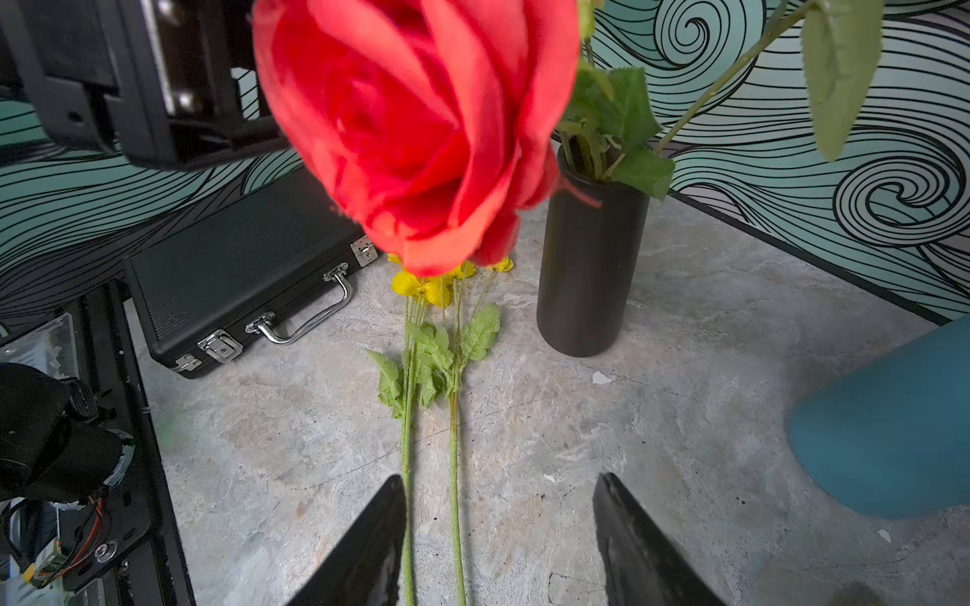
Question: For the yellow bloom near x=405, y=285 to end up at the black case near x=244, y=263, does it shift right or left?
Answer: left

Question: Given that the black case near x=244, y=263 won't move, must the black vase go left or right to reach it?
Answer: left

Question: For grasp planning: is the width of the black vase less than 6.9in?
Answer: yes

